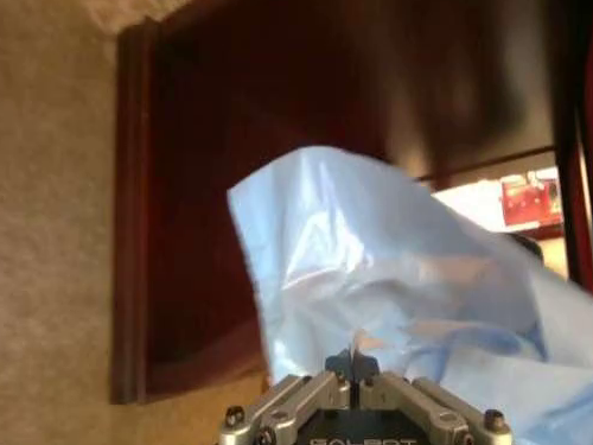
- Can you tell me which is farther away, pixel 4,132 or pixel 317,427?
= pixel 4,132
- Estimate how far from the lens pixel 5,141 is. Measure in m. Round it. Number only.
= 0.52
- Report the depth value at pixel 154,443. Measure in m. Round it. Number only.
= 0.63
